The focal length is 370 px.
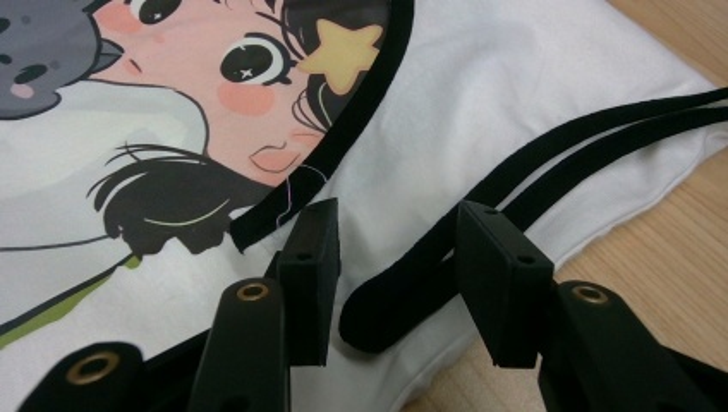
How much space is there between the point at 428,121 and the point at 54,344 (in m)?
0.124

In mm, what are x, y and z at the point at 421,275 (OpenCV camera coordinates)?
(15, 18, 97)

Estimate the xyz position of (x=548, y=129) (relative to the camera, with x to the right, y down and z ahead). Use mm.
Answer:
(66, -28, 132)

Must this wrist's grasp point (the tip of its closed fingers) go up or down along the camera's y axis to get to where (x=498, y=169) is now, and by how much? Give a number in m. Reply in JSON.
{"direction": "up", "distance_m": 0.020}

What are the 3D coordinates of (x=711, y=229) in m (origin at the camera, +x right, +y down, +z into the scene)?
(0.124, 0.008, 0.131)

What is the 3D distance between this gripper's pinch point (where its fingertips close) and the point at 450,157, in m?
0.031

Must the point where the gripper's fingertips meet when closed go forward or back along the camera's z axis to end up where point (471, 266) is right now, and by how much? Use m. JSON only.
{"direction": "back", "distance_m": 0.027}

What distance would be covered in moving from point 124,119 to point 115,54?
28 mm

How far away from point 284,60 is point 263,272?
0.280ft

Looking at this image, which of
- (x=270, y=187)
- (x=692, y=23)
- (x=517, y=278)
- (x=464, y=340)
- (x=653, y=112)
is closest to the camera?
(x=517, y=278)

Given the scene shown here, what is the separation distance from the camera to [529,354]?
0.235ft

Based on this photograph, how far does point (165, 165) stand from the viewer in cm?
11.5

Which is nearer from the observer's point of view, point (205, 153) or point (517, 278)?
point (517, 278)

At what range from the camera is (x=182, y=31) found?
140mm

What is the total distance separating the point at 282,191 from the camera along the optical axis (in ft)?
0.385

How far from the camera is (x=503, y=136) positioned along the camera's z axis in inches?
5.33

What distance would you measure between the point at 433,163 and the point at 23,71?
5.57 inches

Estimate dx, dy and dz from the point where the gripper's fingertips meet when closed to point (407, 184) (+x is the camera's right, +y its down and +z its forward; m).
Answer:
(0.004, -0.015, -0.002)

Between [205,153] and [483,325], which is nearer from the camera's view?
[483,325]

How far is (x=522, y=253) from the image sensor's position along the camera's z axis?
0.071 metres

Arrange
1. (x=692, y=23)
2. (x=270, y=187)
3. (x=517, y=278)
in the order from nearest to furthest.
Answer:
(x=517, y=278), (x=270, y=187), (x=692, y=23)

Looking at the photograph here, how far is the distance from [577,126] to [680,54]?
0.283 feet

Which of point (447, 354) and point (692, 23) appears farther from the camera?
point (692, 23)

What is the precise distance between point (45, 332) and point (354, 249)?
74 millimetres

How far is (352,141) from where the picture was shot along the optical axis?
130 mm

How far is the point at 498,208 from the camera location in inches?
4.32

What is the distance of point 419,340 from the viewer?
92 millimetres
